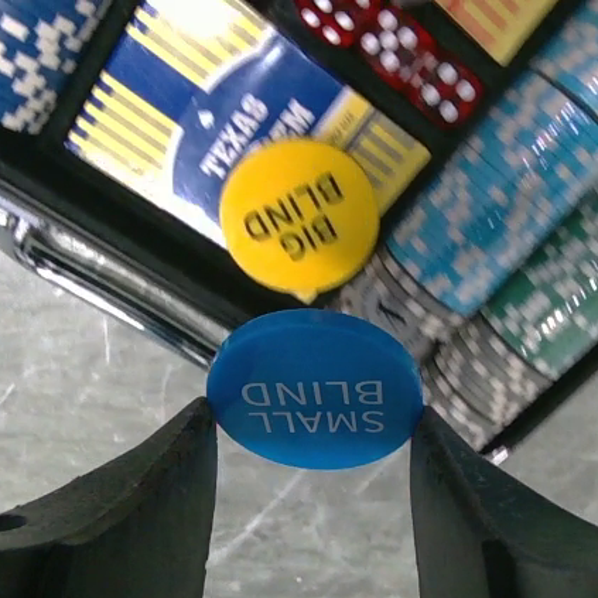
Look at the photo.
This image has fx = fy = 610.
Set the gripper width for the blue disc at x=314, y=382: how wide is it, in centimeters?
approximately 4.8 centimeters

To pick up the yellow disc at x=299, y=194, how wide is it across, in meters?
approximately 0.049 meters

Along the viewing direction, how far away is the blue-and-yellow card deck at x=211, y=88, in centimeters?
approximately 17.7 centimeters

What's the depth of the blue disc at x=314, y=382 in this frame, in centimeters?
approximately 13.6 centimeters

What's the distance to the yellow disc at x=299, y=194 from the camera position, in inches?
approximately 7.4 inches

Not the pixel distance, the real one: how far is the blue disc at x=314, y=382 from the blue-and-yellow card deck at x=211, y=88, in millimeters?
approximately 98 millimeters

